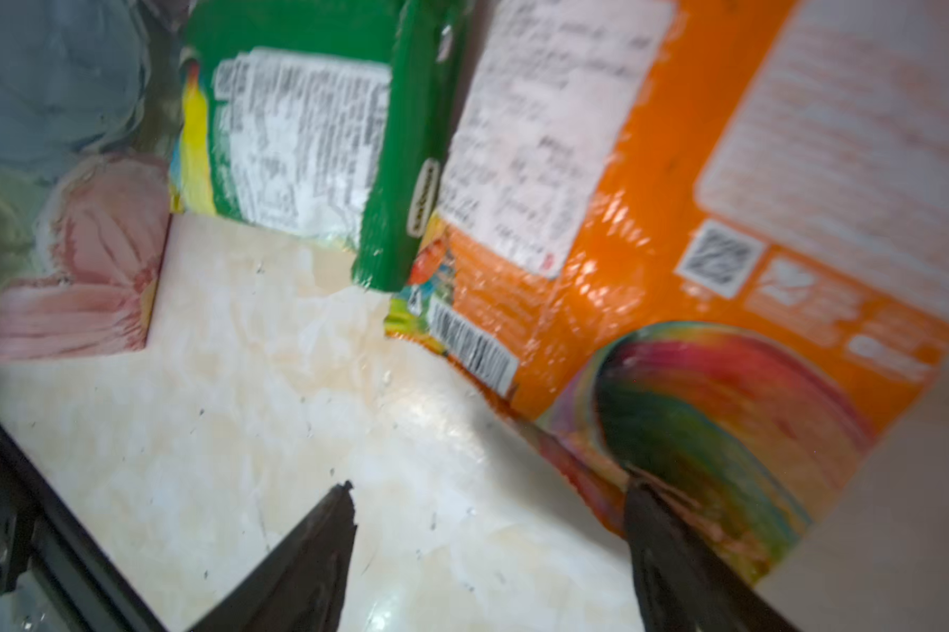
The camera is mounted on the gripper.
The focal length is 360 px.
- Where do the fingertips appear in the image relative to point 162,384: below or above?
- Below.
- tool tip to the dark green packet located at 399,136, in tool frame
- Left 2.4 centimetres, then up 8.0 centimetres, then forward 5.5 centimetres.
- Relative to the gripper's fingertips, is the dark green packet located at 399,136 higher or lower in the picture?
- Higher.
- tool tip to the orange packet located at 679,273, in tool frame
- Right 4.3 centimetres, then up 5.8 centimetres, then forward 0.9 centimetres.
